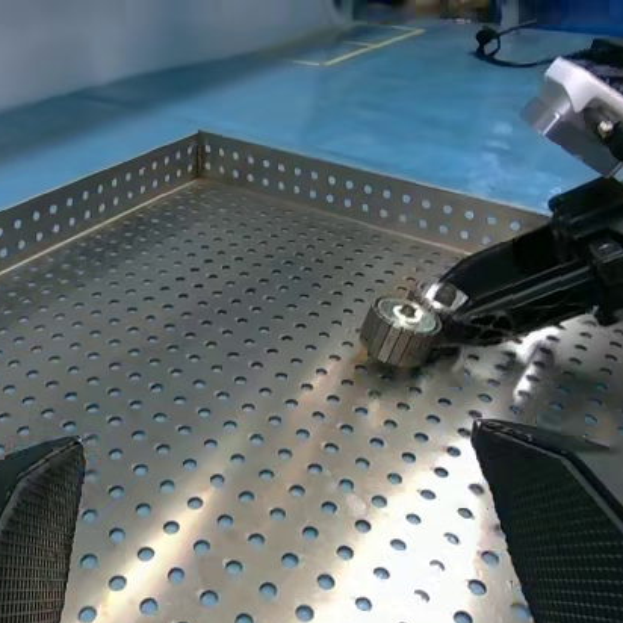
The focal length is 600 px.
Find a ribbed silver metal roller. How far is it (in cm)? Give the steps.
Location: (398, 331)
Endpoints: (365, 318), (433, 345)
Apparent span = sqrt((433 - 365)^2 + (345 - 318)^2) = 73 px
True span: about 3.7 cm
Distance from the camera = focal length * true span / apparent span = 600 * 3.7 / 73 = 30.4 cm
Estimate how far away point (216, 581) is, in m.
0.218
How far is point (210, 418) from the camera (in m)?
0.286
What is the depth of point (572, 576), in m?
0.074
